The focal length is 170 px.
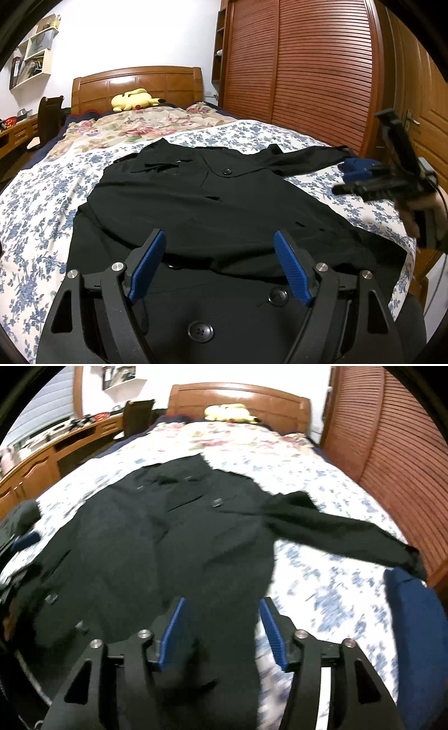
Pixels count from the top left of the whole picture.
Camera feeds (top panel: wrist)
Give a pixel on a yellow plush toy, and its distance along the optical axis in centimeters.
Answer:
[134,99], 126.7 centimeters

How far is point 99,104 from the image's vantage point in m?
1.225

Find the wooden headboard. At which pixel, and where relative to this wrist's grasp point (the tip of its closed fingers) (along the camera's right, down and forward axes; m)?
(140, 81), offset (-0.786, -1.122, 1.225)

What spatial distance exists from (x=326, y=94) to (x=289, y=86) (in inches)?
10.46

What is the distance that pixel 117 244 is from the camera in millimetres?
207

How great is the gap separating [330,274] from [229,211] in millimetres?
231

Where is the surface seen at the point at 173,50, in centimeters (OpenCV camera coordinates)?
(-50.3, -152.3, 139.6)

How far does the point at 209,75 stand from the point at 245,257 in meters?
2.098

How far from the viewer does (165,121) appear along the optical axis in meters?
1.106

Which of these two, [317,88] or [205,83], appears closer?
[317,88]

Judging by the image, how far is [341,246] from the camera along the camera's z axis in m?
0.216

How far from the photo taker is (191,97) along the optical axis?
1692 mm

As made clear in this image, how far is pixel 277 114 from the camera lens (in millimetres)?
1011

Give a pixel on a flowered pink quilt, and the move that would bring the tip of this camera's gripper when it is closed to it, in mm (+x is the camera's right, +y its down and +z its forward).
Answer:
(134, 126), offset (-547, -451, 844)

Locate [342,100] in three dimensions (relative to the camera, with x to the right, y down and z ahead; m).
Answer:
(0.591, -0.434, 0.589)

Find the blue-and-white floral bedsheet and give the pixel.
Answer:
[42, 212]

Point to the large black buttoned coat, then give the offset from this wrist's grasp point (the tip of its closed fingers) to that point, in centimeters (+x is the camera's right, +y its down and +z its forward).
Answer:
[213, 202], offset (-1.0, -1.4, 17.7)

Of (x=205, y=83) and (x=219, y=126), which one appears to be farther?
(x=205, y=83)

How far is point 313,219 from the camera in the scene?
0.921 feet

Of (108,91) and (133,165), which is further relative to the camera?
(108,91)

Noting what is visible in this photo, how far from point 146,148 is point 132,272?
509 mm

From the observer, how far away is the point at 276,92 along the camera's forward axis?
966 millimetres
